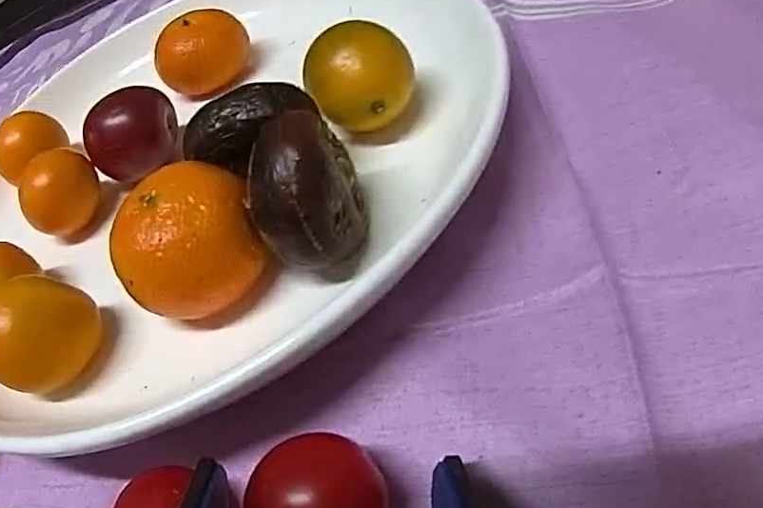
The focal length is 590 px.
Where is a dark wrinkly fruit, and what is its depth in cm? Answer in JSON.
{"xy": [306, 204], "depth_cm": 13.8}
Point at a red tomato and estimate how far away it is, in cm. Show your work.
Location: (318, 496)
Endpoints: (244, 500), (387, 500)
Apparent size = 387 - 244 = 143 px
Real size ≈ 3.0 cm
Distance = focal length * real size / apparent size = 590 * 3.0 / 143 = 12.4 cm
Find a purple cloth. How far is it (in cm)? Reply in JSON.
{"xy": [756, 311], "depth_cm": 11.4}
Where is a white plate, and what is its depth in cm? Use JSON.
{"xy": [169, 371], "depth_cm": 16.5}
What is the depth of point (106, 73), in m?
0.277
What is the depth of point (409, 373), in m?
0.145
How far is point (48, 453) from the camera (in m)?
0.129
